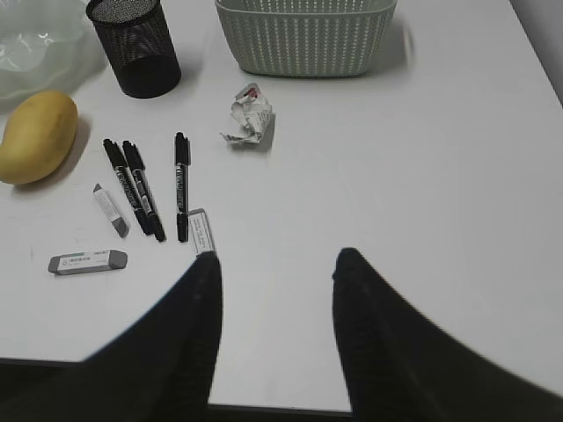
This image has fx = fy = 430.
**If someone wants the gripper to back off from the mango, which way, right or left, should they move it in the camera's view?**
right

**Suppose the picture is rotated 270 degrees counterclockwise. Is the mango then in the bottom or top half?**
top

